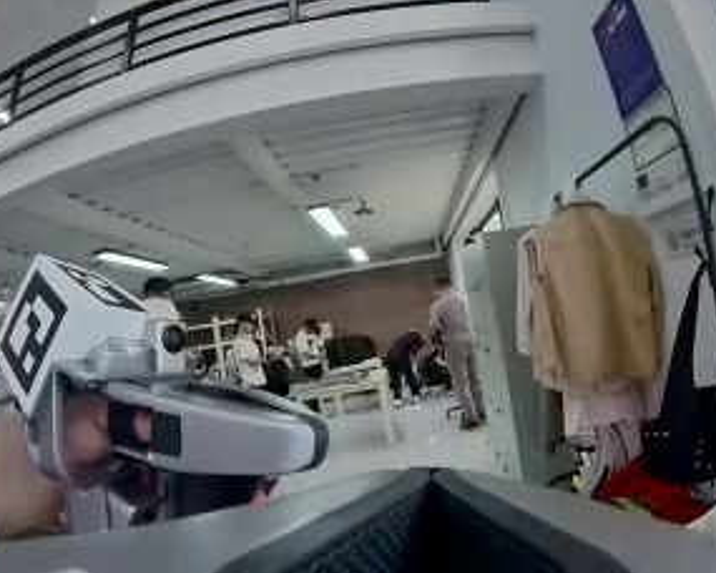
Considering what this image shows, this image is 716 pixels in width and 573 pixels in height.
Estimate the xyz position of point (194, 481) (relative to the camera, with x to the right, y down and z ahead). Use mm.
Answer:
(-92, 103, 193)

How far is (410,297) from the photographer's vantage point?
19.875ft

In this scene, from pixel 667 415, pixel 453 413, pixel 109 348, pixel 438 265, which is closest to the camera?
pixel 109 348

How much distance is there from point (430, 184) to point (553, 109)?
2.67 m

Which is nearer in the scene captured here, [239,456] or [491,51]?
[239,456]

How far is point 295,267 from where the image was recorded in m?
6.56

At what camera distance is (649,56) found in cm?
94.8

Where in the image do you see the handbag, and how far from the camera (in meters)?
[709,400], 0.706 meters

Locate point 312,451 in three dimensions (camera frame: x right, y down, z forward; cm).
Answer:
(-2.1, 7.1, 16.1)

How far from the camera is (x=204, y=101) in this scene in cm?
225.7

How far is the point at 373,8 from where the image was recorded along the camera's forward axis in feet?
7.72

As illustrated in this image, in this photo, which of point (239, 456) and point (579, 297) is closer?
point (239, 456)

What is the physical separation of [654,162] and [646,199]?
0.515 feet

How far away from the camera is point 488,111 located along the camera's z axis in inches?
110.62

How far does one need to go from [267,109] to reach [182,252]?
406.5 centimetres

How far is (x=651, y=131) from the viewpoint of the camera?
40.94 inches

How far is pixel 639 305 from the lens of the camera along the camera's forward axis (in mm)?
1208

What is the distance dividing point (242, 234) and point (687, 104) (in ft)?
17.95
